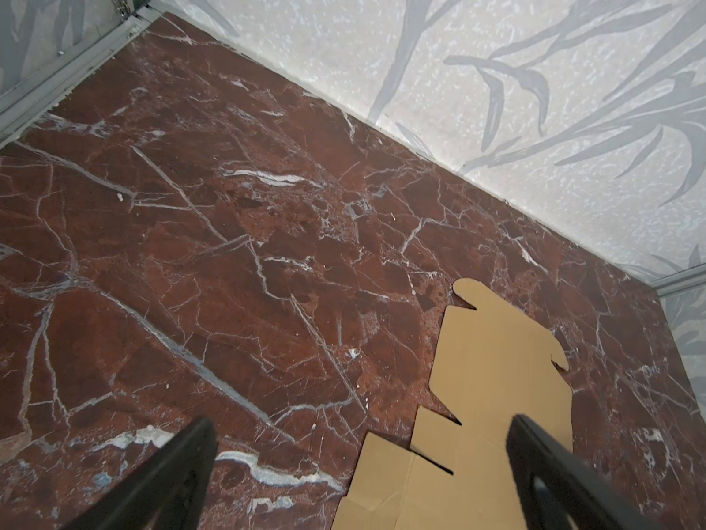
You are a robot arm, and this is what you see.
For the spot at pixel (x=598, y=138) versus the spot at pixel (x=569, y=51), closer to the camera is the spot at pixel (x=569, y=51).
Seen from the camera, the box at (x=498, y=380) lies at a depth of 15.5 inches.
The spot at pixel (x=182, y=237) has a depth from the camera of 12.2 inches.
